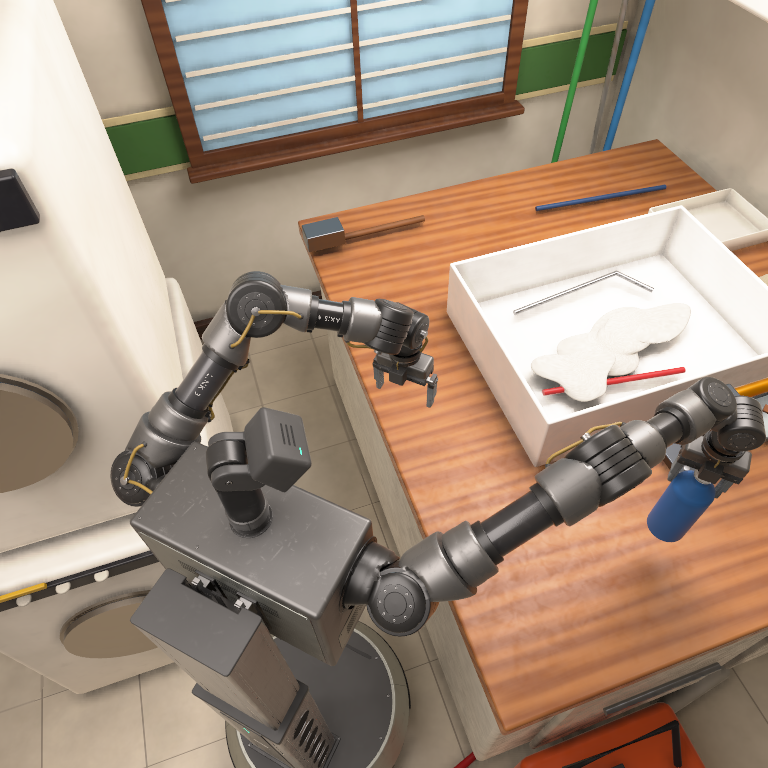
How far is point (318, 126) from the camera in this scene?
2455 mm

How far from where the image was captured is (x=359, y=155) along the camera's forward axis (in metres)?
2.696

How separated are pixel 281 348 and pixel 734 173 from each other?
2056mm

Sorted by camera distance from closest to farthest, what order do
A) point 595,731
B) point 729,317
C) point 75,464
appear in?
point 75,464 → point 595,731 → point 729,317

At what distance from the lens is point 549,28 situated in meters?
2.543

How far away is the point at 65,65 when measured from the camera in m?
1.344

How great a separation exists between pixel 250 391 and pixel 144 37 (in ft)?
4.781

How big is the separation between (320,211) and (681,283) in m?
1.581

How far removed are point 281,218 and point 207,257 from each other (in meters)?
0.383

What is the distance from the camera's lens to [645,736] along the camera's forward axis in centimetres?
161.2

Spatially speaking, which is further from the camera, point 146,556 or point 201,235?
point 201,235

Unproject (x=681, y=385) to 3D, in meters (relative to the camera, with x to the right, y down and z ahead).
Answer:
(0.725, 0.004, 1.516)

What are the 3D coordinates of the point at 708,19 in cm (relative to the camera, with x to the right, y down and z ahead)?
(118.5, -133.1, 227.2)

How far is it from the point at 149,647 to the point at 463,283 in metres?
1.444

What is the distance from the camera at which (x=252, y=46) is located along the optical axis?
2.157 metres

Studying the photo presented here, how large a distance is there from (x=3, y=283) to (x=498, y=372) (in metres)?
1.139

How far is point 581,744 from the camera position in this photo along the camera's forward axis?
67.73 inches

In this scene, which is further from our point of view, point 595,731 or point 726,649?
point 595,731

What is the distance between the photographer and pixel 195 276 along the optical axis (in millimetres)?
2892

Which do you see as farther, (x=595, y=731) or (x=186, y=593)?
(x=595, y=731)

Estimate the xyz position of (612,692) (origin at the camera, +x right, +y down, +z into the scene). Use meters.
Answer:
(0.526, 0.710, 1.431)

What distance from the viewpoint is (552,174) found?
2.395m

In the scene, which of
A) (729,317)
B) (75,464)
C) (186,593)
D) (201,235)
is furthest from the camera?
(201,235)
